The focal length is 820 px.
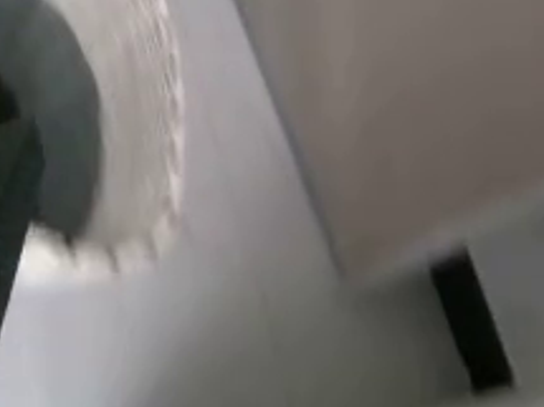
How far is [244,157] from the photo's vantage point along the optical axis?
1265 mm

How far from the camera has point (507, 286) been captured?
1.209m

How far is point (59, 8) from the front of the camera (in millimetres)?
796

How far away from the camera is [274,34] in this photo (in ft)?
4.430

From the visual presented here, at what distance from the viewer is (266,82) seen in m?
1.356

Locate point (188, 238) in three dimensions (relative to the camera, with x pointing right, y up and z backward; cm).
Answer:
(-11.5, -4.8, -116.0)

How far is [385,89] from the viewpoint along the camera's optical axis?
1200mm

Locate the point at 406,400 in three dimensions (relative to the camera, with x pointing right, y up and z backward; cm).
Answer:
(20.7, -29.9, -126.5)

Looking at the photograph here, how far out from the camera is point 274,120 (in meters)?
1.325

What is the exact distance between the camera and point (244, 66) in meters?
1.324

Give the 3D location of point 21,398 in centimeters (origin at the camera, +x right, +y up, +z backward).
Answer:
(-28.5, -22.2, -95.5)

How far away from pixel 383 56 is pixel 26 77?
54.5cm

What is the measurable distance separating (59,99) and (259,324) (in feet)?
1.561

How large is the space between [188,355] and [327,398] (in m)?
0.226

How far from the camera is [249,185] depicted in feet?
4.108
